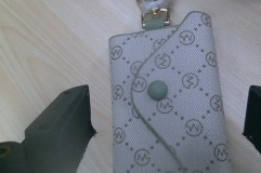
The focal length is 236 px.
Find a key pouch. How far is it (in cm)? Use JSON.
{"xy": [169, 118], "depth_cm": 12.0}
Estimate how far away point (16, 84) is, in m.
0.176
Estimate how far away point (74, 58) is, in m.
0.170
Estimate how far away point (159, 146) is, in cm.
12.2
